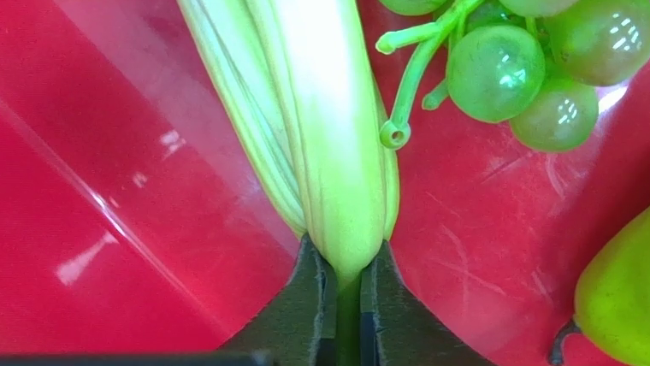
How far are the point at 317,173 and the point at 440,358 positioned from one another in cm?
5.1

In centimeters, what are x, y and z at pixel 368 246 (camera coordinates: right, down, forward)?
(0.9, 1.4, 11.8)

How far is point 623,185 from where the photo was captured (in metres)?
0.134

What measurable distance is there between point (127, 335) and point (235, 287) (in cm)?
3.3

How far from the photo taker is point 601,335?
0.126 metres

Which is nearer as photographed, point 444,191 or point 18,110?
point 444,191

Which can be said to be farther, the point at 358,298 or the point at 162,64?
the point at 162,64

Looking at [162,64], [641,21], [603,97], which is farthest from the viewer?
[162,64]

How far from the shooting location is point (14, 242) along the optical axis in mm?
148

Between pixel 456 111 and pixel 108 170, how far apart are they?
0.337 feet

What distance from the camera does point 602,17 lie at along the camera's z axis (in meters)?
0.095

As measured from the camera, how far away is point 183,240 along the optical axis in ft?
0.560

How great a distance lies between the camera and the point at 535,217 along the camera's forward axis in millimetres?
142

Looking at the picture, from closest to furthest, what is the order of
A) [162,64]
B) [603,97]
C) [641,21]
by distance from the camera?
[641,21] < [603,97] < [162,64]

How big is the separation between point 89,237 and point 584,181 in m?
0.138

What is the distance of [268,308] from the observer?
9.4cm

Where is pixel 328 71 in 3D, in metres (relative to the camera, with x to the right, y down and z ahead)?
(0.001, -0.022, 0.108)

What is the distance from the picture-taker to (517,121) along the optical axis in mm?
110

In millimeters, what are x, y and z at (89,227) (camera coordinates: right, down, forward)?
(-69, 13, 167)

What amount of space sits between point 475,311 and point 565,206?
4.0cm

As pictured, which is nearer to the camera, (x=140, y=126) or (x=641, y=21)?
(x=641, y=21)

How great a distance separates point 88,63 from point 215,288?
0.075 meters

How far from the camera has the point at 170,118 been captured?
6.21 inches
